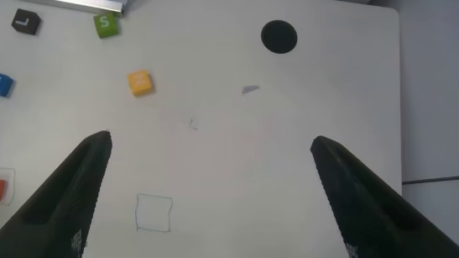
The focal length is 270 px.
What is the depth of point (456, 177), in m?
0.343
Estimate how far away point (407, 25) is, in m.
0.432
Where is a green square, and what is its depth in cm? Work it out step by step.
Location: (105, 20)
Endpoints: (95, 27), (117, 22)
Size in pixels = sqrt((117 - 95)^2 + (27 - 22)^2) = 23 px
Real size: about 3.3 cm
Depth = focal length * real size / size in pixels = 270 * 3.3 / 23 = 38.7 cm
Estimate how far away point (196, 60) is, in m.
0.422
